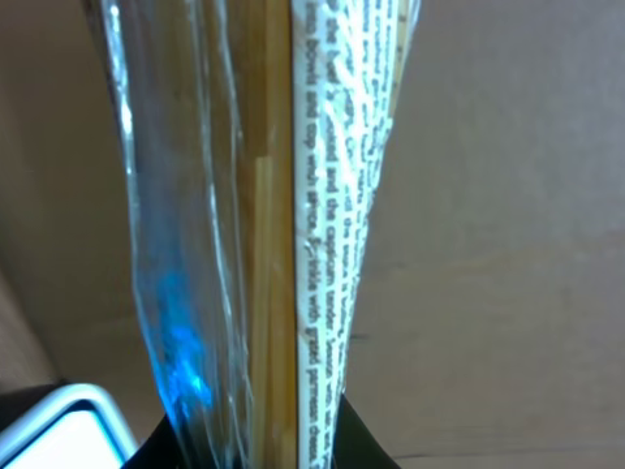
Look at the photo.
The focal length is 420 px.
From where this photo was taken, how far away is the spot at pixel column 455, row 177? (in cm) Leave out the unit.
23.6
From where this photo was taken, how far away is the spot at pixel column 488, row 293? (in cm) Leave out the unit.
25.5
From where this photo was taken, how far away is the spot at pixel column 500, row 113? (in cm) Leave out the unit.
22.3
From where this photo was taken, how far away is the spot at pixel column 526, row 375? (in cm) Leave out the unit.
27.0
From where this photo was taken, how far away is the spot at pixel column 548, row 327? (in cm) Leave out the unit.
25.8
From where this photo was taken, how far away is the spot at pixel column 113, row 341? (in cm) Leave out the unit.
29.5
